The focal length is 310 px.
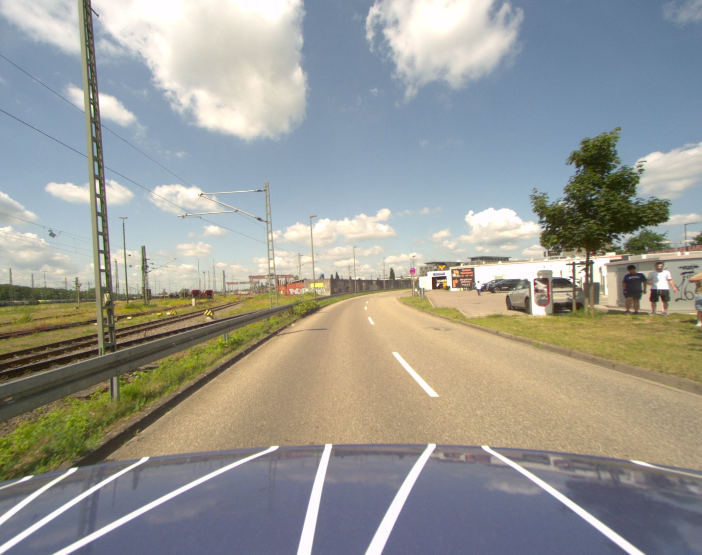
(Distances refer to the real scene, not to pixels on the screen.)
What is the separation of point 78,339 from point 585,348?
796 inches

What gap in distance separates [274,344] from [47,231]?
20.6 metres

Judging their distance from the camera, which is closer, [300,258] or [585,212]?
[585,212]

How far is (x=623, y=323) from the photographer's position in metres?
9.65

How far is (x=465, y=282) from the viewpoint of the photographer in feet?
190

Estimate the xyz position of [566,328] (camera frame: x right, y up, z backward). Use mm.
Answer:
(6261, -1515, -9426)

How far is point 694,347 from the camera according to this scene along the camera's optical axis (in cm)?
689

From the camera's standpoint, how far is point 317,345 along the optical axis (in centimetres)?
909

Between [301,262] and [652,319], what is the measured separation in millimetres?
42603

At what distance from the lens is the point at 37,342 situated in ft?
42.6

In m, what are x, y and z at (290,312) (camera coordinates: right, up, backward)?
(-3.38, -1.90, -16.39)

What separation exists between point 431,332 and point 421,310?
8.68 m

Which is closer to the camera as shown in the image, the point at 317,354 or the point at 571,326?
the point at 317,354

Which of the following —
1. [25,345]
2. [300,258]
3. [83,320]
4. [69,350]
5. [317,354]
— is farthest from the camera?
[300,258]

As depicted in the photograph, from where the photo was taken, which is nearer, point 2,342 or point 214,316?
point 2,342

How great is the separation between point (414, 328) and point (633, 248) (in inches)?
3656

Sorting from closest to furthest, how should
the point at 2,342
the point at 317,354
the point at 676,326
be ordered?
the point at 317,354, the point at 676,326, the point at 2,342

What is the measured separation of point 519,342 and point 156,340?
1323cm

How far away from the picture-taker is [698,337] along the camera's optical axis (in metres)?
7.64

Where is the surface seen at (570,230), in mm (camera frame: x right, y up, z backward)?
(6529, 1387, -9805)

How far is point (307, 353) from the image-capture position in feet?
26.0

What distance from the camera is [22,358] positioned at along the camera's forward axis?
31.2 ft

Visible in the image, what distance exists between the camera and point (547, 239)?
10608 mm
